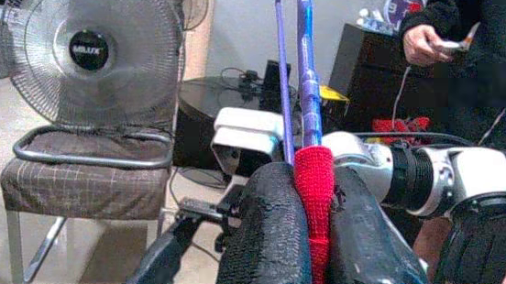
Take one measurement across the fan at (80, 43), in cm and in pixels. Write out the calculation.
Real size ~ 45.5 cm
Opposite edges: (3, 43), (181, 43)
Apparent size = 181 - 3 = 178 px
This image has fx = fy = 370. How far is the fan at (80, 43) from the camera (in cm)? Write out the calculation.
Distance from the camera = focal length * real size / apparent size = 370 * 45.5 / 178 = 94.6 cm
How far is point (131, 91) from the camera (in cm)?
103.8
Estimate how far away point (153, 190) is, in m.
1.041
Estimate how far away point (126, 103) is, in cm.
105.7
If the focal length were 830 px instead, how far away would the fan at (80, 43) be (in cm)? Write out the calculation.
Distance from the camera = focal length * real size / apparent size = 830 * 45.5 / 178 = 212.2 cm
